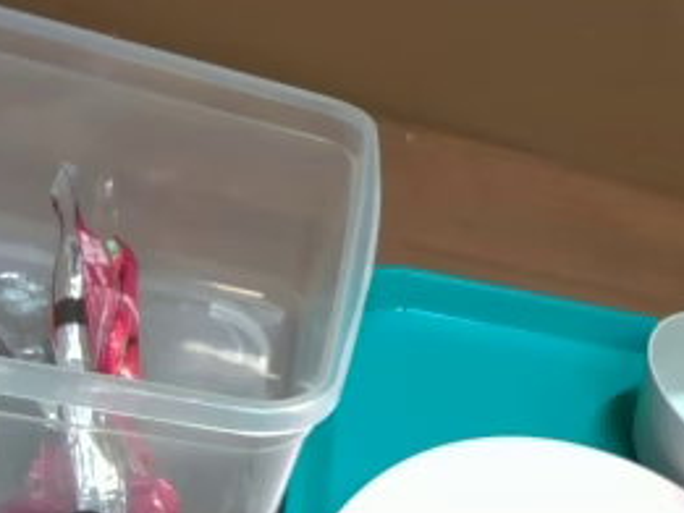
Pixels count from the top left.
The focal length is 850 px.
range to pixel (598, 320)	419 millimeters.
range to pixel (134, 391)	195 millimeters.
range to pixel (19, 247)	384 millimeters.
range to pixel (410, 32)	579 millimeters.
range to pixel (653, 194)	605 millimeters.
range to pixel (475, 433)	353 millimeters.
